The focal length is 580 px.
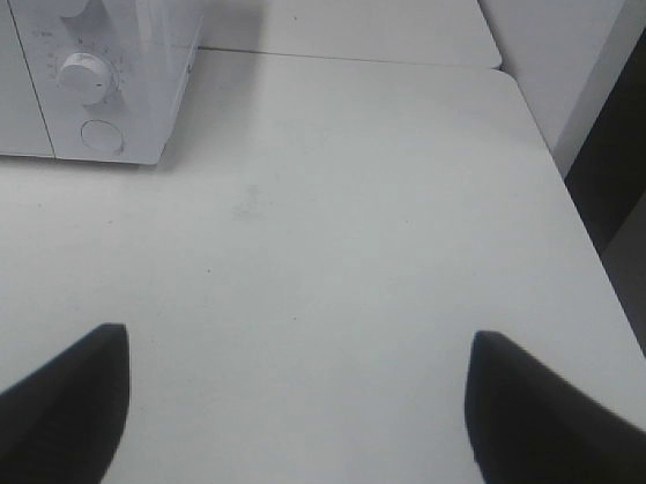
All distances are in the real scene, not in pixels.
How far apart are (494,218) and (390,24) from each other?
366 mm

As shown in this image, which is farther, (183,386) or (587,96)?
(587,96)

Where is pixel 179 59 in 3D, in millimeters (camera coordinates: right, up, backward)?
(-143, 183, -569)

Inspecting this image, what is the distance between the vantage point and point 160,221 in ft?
1.62

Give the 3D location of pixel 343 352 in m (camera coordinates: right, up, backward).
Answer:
(0.015, -0.079, -0.418)

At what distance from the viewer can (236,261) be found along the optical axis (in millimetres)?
468

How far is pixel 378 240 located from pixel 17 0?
33.1cm

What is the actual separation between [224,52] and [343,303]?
39.1cm

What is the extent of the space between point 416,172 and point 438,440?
0.878ft

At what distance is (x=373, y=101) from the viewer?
2.106 feet

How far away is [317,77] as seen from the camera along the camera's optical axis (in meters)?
0.67

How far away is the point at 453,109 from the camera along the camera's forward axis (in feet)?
2.11

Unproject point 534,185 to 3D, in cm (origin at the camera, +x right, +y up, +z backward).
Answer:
(20.3, 5.5, -56.3)

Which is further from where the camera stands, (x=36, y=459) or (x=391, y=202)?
(x=391, y=202)

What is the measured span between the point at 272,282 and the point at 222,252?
5.1cm

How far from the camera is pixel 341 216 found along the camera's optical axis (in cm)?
51.3

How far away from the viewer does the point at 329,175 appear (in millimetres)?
551

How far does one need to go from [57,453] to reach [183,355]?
338 mm

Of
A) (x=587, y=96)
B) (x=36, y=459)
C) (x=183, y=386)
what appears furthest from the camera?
(x=587, y=96)

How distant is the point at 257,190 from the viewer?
528mm

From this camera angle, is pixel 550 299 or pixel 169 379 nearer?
pixel 169 379

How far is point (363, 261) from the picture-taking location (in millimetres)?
479

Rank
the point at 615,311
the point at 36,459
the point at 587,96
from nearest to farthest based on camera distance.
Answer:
the point at 36,459 < the point at 615,311 < the point at 587,96
